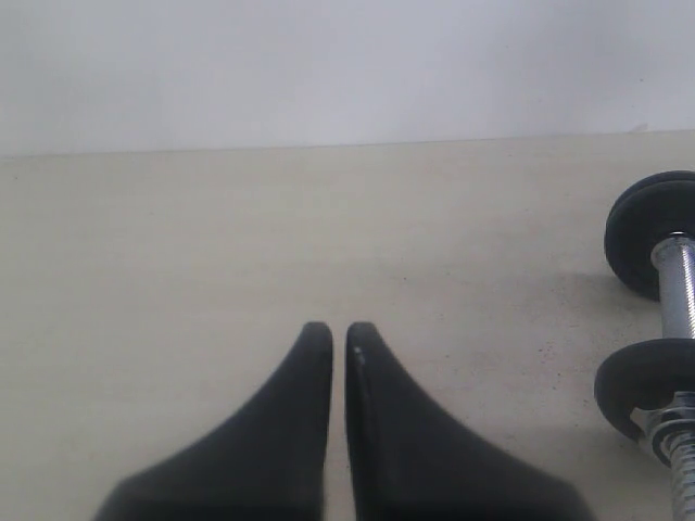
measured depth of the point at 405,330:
0.39 m
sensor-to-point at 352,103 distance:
0.64 m
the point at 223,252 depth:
0.49 m
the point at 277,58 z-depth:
0.61 m
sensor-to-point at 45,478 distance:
0.31 m
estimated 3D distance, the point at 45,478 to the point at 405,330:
0.24 m
